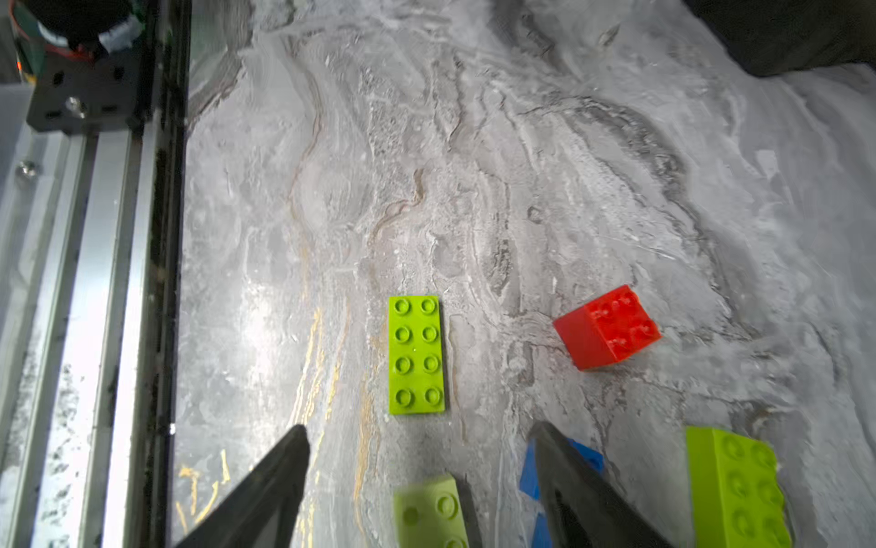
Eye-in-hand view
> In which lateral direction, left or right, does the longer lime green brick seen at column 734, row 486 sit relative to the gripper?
From the hand's current position, the longer lime green brick seen at column 734, row 486 is to the right.
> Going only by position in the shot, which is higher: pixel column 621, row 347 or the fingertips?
In the shot, pixel column 621, row 347 appears higher than the fingertips.
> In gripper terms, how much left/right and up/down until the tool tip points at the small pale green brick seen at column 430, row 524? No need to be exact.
The horizontal and vertical correction to target the small pale green brick seen at column 430, row 524 is 0 cm to the right and 8 cm down.
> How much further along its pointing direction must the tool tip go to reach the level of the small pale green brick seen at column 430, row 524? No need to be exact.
In the pointing direction, the distance still to close between the jaws and the small pale green brick seen at column 430, row 524 is 2 cm.
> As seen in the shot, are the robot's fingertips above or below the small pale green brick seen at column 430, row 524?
The robot's fingertips appear above the small pale green brick seen at column 430, row 524 in the shot.
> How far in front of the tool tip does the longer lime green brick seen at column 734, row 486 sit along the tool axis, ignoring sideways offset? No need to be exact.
The axial distance from the jaws to the longer lime green brick seen at column 734, row 486 is 4 cm.
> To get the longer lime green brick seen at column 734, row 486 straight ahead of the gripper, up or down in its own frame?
To aim directly at the longer lime green brick seen at column 734, row 486, the end effector must shift, in its own frame, down.
